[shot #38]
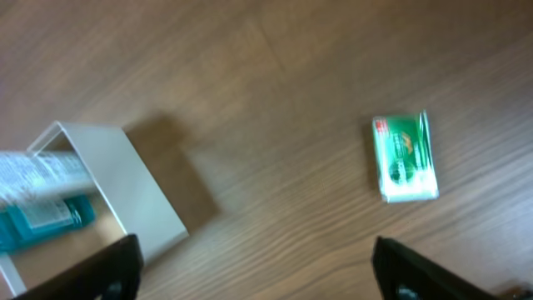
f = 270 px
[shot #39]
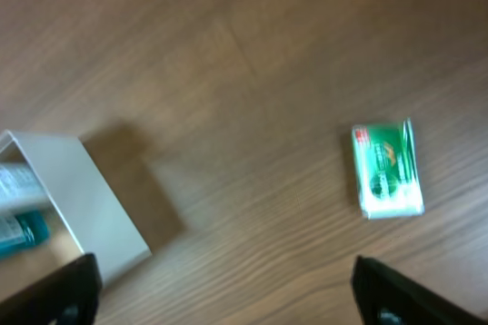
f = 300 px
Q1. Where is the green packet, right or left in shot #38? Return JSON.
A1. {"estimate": "right"}

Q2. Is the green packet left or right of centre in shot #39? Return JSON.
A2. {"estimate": "right"}

